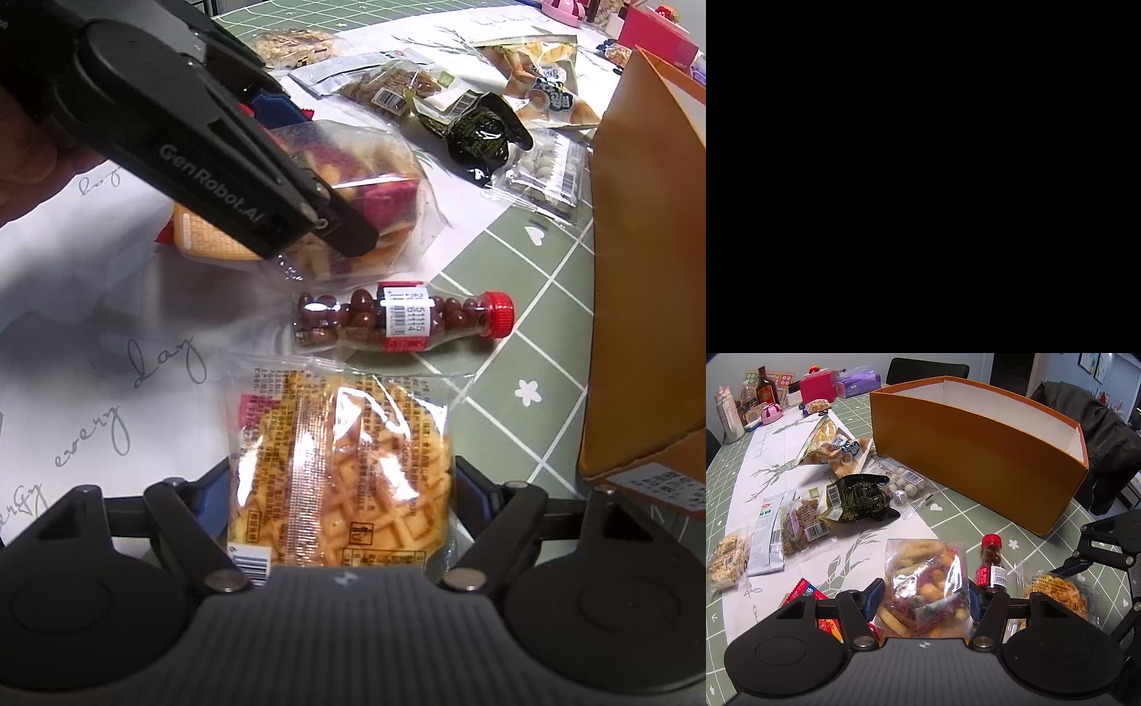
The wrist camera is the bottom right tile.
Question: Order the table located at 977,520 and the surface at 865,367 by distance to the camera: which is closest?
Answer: The table located at 977,520

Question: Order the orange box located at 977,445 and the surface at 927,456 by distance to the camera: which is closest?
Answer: The orange box located at 977,445

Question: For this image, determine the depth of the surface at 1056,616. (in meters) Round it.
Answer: 0.07 meters

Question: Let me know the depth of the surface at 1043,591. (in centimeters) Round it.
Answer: 16 centimeters

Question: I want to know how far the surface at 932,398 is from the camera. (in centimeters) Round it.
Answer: 35 centimeters

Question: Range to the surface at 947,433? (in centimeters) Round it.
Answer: 21 centimeters

